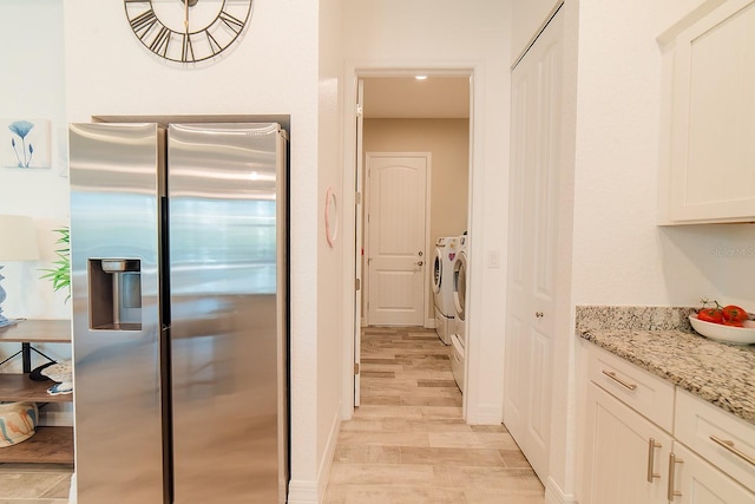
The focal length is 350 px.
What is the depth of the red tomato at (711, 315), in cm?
138.4
